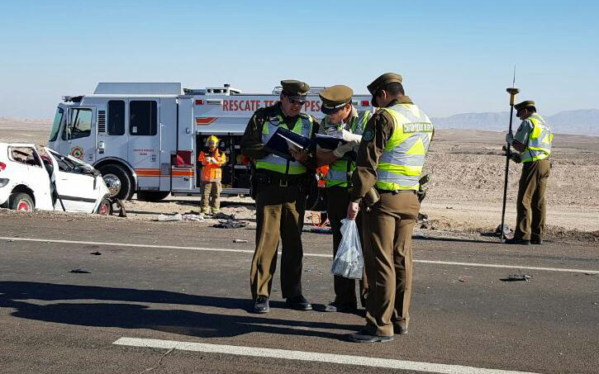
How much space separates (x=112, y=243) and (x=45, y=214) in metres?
3.43

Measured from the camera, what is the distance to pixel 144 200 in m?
19.5

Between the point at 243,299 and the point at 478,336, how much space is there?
2.20 metres

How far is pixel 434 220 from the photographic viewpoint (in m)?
15.6

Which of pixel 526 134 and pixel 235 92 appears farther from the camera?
pixel 235 92

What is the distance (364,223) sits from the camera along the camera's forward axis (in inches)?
222

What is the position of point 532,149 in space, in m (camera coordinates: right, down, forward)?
(3.38, -0.54, 10.80)

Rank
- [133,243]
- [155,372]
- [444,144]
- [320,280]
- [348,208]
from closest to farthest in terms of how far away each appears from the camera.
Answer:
[155,372]
[348,208]
[320,280]
[133,243]
[444,144]

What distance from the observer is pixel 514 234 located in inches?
441

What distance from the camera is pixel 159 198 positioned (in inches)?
773

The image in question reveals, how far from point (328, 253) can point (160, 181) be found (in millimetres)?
9596

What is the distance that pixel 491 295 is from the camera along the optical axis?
7.27 meters

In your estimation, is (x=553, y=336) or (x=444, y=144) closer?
(x=553, y=336)

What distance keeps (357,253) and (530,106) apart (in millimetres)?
6272

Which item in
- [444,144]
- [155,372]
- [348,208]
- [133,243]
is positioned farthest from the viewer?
[444,144]

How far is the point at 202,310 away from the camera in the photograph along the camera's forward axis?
6.40 m

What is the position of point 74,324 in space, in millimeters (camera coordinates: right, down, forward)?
(-1773, 1088, 5875)

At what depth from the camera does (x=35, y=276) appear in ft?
25.2

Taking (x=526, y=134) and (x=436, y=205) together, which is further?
(x=436, y=205)

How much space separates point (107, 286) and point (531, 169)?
21.2 feet

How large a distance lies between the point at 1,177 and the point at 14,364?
830cm

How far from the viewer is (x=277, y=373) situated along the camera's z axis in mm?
4836

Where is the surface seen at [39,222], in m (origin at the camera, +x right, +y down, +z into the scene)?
(-4.11, 0.56, 11.77)
